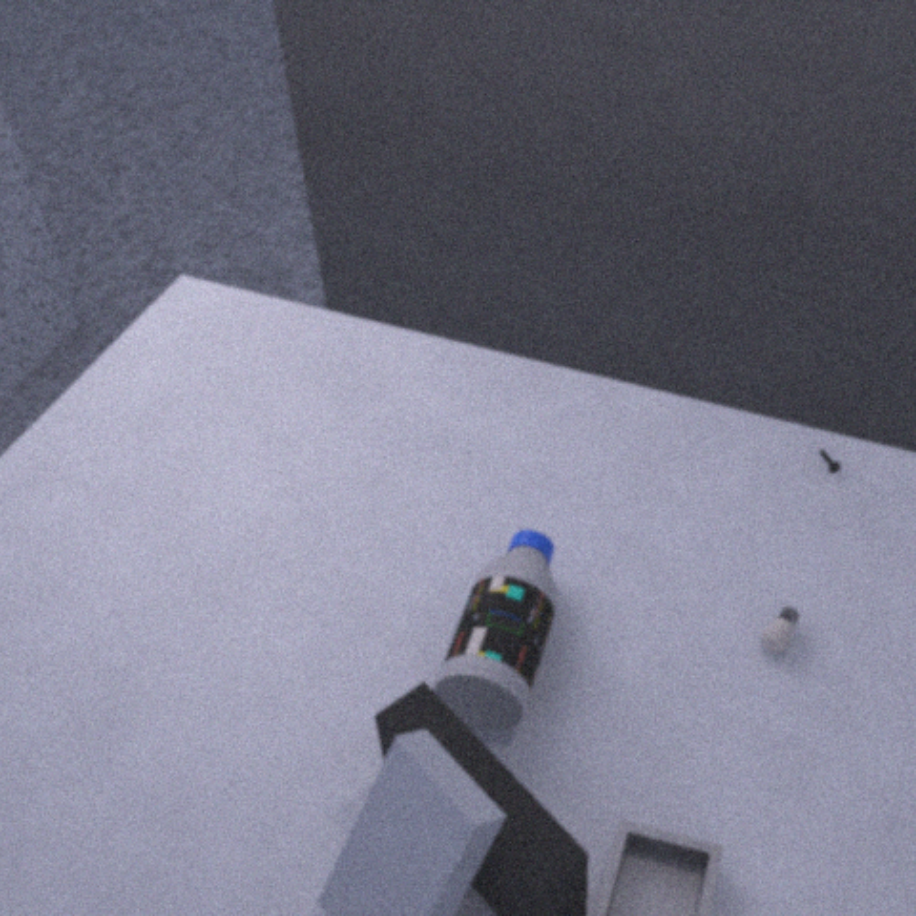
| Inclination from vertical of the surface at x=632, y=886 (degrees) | 90 |
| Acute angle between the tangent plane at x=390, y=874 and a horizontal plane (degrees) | 56 |
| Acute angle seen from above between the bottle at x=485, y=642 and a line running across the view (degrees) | 73 |
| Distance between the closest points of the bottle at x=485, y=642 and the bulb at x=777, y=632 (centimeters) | 13.4 |
